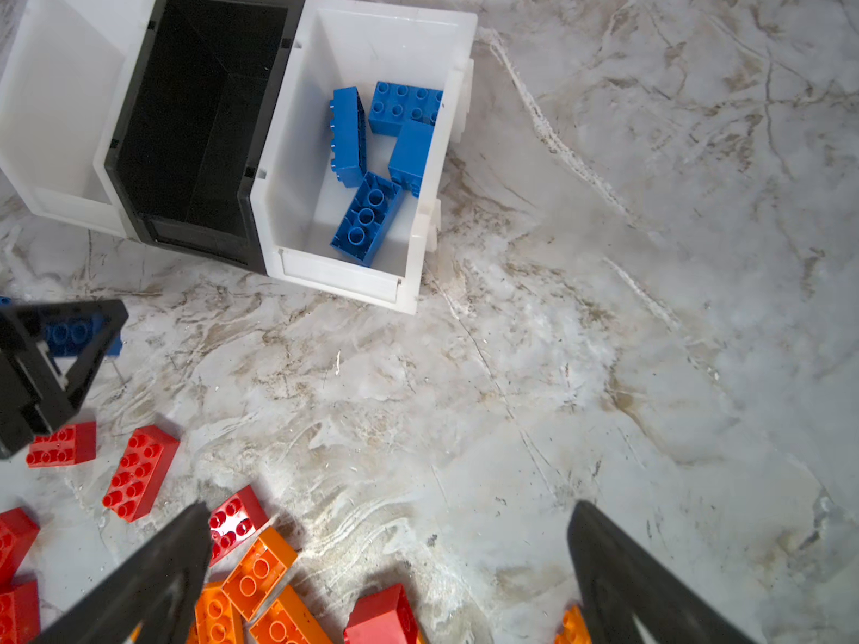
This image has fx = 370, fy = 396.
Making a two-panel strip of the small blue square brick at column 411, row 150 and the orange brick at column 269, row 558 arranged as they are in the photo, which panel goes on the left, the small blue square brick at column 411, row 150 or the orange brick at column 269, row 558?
The orange brick.
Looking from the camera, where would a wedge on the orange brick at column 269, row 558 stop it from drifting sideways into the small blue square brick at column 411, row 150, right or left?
Right.
